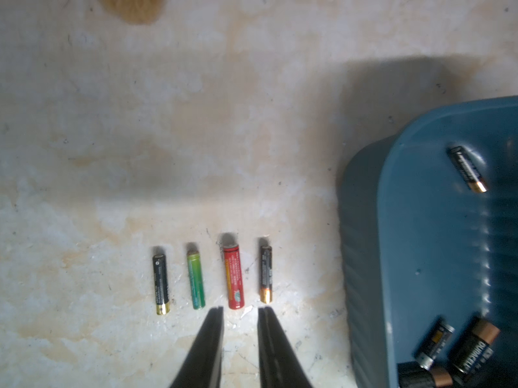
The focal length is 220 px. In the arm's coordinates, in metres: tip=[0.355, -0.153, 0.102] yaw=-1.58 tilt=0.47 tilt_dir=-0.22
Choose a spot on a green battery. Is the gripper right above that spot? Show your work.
Green battery: at (194, 265)
Spot straight below the gripper: (236, 262)
Gap right in the picture ≈ -0.033 m
Gap up in the picture ≈ -0.002 m
Picture right, in the arm's axes = (cos(yaw), sin(yaw)) = (cos(-1.58), sin(-1.58)) = (-0.009, -1.000)
Picture up, in the arm's axes = (-sin(yaw), cos(yaw)) = (1.000, -0.009)
Move = gap right * picture right + gap up * picture up = -0.033 * (-0.009, -1.000) + (-0.002) * (1.000, -0.009) = (-0.002, 0.033) m
Goal = tip + move = (0.355, -0.153) + (-0.002, 0.033) = (0.353, -0.120) m
Distance to move = sqrt((-0.002)^2 + 0.033^2) = 0.033 m
Lined up (within 0.02 m)? 0.033 >= 0.02, so no
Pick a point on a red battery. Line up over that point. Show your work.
Red battery: at (231, 251)
Spot straight below the gripper: (236, 262)
Gap right in the picture ≈ -0.004 m
Gap up in the picture ≈ 0.008 m
Picture right, in the arm's axes = (cos(yaw), sin(yaw)) = (cos(-1.58), sin(-1.58)) = (-0.009, -1.000)
Picture up, in the arm's axes = (-sin(yaw), cos(yaw)) = (1.000, -0.009)
Move = gap right * picture right + gap up * picture up = -0.004 * (-0.009, -1.000) + 0.008 * (1.000, -0.009) = (0.008, 0.004) m
Goal = tip + move = (0.355, -0.153) + (0.008, 0.004) = (0.363, -0.149) m
Distance to move = sqrt(0.008^2 + 0.004^2) = 0.009 m
Lined up to begin with (within 0.02 m)? 0.009 < 0.02, so yes
